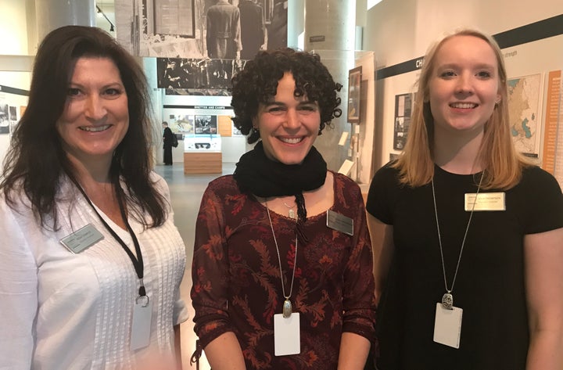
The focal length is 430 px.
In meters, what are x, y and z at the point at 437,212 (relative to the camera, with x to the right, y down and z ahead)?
(0.56, 0.10, 1.55)

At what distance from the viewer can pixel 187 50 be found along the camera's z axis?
4.80m

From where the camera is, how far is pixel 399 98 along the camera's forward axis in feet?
13.8

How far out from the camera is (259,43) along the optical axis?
197 inches

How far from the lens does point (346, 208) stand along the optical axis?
1500mm

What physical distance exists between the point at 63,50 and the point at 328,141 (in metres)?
3.69

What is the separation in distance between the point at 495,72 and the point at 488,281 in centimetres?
73

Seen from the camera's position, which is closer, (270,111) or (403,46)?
(270,111)

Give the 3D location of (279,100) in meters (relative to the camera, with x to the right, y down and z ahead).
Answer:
(-0.01, -0.28, 1.42)

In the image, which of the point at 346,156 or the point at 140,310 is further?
the point at 346,156

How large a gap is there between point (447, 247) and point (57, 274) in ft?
4.14

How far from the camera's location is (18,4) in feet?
24.9

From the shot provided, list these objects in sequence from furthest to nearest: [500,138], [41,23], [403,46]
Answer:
[41,23] > [403,46] > [500,138]

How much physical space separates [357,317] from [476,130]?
2.60 ft

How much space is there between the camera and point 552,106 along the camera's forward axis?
2283 millimetres

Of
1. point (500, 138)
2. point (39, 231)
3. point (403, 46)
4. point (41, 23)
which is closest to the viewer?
point (39, 231)

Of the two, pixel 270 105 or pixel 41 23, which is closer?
pixel 270 105

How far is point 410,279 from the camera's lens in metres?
1.57

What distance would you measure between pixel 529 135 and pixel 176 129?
56.5ft

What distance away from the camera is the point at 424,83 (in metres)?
1.69

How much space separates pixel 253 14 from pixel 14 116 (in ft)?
9.78

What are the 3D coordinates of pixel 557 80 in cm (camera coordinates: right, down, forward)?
(144, -54, 225)

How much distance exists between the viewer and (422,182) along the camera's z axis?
1602 mm
